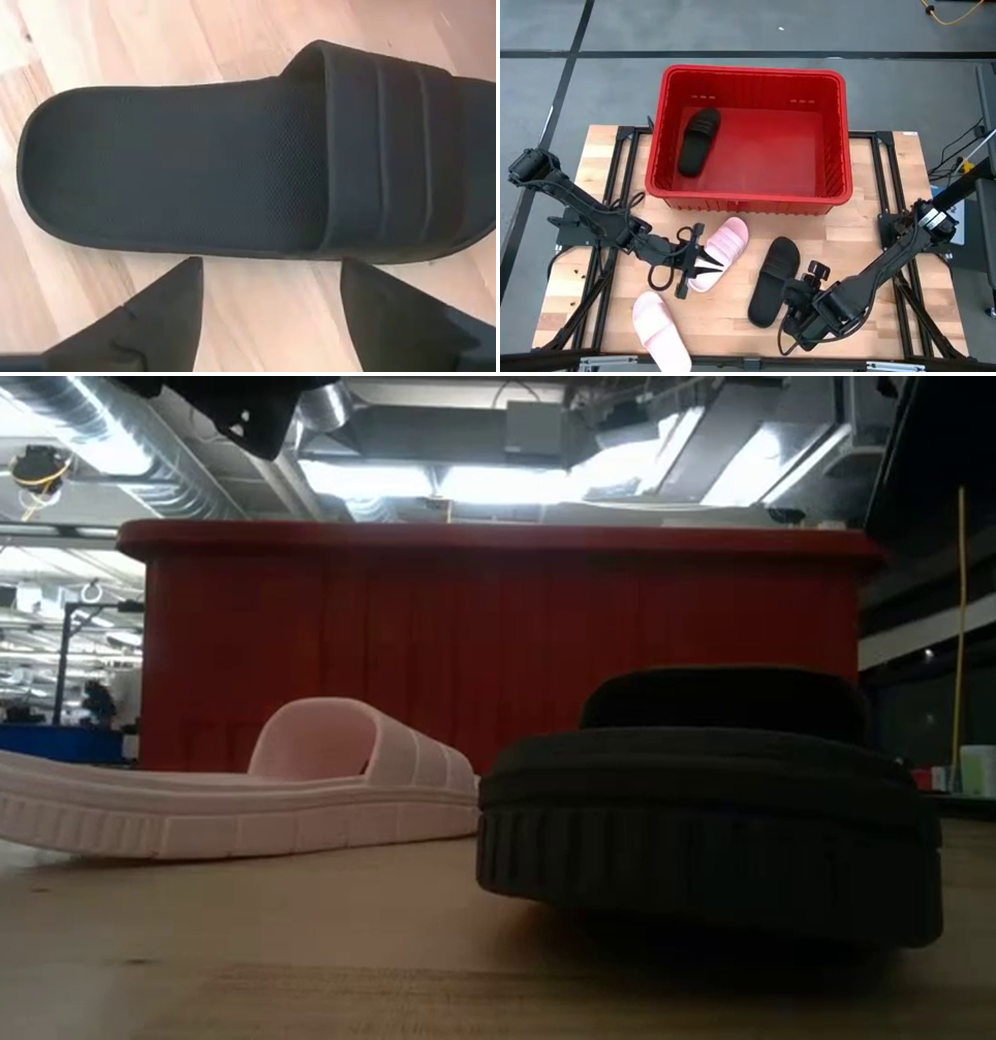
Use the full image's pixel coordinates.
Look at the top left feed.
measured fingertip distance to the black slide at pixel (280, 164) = 9.1cm.
